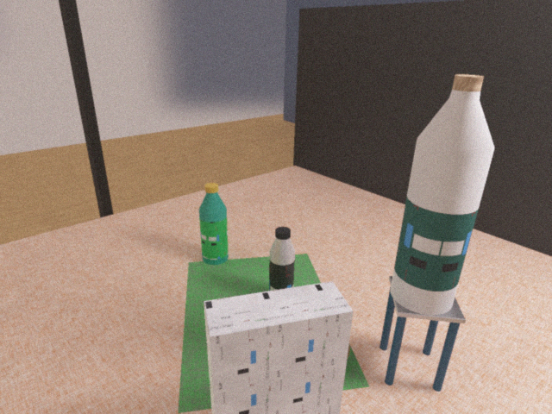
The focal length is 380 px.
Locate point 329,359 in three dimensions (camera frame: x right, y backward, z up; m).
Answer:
(0.065, -0.456, -0.185)

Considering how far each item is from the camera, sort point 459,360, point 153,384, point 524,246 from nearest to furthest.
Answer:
point 153,384 < point 459,360 < point 524,246

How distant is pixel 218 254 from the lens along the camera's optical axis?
0.873 meters

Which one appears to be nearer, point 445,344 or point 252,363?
point 252,363

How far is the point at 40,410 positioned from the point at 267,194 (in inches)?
34.47

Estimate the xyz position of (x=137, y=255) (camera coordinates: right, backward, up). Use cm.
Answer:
(-33.7, -91.4, -11.9)

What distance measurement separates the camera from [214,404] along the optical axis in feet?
1.426

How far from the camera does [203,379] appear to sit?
58.8 cm

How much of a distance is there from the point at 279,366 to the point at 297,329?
5.5cm

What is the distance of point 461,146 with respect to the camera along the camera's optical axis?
0.427 m

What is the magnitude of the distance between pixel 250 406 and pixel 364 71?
1.068 metres

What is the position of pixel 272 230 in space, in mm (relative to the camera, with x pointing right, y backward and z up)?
(-8, -1045, -66)

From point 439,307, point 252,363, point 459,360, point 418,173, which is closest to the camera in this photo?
point 252,363

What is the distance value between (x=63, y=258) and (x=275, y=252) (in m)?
0.538

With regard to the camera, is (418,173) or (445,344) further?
(445,344)

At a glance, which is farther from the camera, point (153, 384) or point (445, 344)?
point (153, 384)

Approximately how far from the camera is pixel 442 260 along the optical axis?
48.5 centimetres

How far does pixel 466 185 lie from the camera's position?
0.442 metres

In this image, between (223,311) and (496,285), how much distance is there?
26.84 inches

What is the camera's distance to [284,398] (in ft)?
1.519

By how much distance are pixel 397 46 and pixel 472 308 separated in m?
0.766

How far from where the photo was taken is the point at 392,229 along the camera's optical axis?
106.5cm

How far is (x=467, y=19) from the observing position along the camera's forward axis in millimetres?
953
